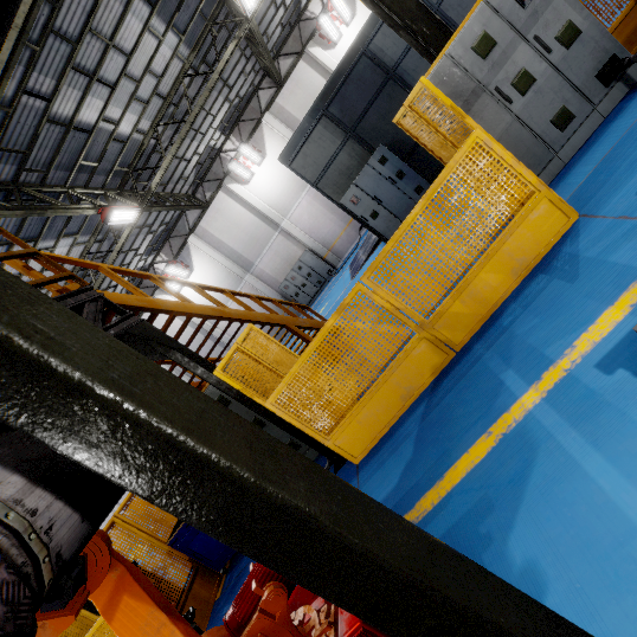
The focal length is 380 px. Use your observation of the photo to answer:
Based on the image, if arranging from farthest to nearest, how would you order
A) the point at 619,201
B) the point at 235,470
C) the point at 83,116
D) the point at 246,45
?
1. the point at 246,45
2. the point at 83,116
3. the point at 619,201
4. the point at 235,470

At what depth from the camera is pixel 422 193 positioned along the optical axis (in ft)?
37.6

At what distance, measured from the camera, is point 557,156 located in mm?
4982

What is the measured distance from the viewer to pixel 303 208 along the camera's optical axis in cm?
2170

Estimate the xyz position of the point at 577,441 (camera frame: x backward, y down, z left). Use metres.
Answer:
(-2.46, 0.82, -1.74)

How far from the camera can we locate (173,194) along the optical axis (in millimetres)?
19157

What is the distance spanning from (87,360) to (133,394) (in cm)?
12

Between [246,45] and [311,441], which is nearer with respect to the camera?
[311,441]

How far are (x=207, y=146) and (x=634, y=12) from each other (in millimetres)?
17912

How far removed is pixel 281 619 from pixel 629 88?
687 centimetres

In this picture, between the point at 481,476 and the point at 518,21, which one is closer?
the point at 481,476

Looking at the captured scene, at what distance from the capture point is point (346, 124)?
1165cm

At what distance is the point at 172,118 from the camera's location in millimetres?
14699

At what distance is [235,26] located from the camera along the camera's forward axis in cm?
1443

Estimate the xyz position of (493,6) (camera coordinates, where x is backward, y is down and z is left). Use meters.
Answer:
(-4.53, -3.82, -2.15)

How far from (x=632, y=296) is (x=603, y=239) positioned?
94 cm

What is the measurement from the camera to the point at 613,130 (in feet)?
14.6

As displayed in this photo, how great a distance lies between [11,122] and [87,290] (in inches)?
272

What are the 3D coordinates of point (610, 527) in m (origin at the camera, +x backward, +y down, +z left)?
(-1.99, 1.14, -1.59)

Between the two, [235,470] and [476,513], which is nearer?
[235,470]

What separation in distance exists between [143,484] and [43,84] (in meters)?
11.6

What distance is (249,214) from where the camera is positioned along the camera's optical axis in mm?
21969

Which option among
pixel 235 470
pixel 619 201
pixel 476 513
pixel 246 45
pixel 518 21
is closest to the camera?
pixel 235 470
